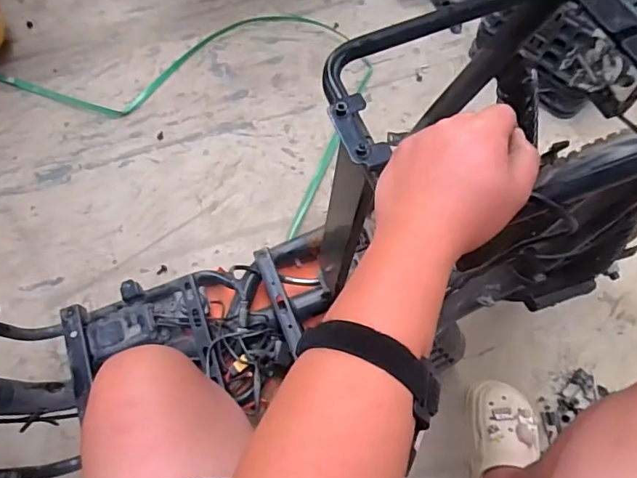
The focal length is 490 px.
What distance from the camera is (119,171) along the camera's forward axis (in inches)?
44.33

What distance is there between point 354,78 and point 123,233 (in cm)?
68.6

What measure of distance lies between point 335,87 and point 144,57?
3.440ft

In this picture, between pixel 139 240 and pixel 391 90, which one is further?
pixel 391 90

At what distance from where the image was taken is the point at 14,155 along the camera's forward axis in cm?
113.3

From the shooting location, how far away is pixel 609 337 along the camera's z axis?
1.000m

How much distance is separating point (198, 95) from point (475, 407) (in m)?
0.955

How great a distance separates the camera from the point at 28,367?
0.908m

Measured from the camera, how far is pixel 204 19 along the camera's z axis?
1.379 metres

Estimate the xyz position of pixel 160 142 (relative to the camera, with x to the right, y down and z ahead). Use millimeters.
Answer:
(-387, -236, 1177)

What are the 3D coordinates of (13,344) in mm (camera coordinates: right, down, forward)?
(-594, 205, 895)

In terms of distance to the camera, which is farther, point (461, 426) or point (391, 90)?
point (391, 90)

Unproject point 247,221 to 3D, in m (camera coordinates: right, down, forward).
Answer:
(-0.163, -0.038, 1.095)

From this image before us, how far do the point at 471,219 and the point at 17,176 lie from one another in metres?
1.138

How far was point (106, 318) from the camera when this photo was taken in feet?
2.283

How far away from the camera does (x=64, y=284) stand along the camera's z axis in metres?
0.980

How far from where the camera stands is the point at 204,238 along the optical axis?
1.057 meters

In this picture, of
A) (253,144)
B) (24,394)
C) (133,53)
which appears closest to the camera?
(24,394)

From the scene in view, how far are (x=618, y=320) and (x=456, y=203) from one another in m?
0.866

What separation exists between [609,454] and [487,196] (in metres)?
0.282

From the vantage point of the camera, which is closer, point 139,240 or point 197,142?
point 139,240

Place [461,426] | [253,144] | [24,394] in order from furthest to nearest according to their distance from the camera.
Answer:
[253,144] > [461,426] > [24,394]

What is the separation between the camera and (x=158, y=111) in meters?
1.220
